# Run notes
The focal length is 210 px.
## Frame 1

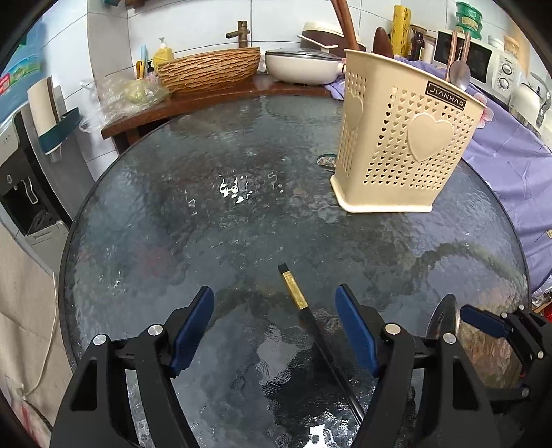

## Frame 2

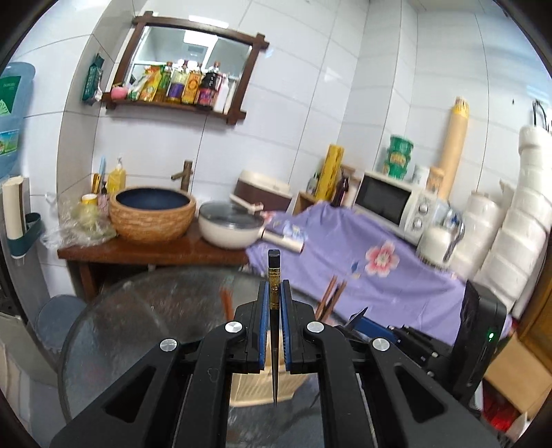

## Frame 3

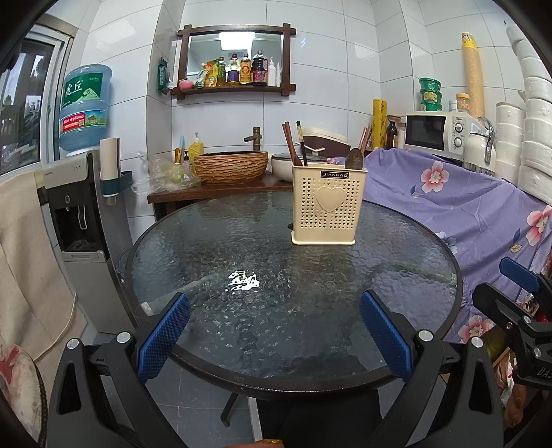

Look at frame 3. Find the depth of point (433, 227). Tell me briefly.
Estimated at 0.632 meters.

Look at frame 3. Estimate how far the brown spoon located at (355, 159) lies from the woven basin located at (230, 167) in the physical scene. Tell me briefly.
0.644 meters

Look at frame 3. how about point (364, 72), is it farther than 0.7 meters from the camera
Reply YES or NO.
YES

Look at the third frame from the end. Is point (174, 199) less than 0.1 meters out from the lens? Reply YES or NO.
NO

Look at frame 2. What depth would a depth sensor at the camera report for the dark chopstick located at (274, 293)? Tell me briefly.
0.117 meters or so.

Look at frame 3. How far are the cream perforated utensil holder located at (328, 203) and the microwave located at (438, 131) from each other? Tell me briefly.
roughly 0.931 meters

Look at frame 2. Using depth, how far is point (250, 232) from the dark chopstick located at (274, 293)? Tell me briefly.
My estimate is 0.718 meters.

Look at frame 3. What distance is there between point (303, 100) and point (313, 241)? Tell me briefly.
1.179 meters or so.

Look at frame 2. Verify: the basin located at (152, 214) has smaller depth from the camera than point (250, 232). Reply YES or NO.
YES

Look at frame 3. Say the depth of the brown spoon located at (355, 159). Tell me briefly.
Estimated at 0.376 meters.

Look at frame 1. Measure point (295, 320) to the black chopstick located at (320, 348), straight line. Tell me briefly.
About 0.029 meters apart.

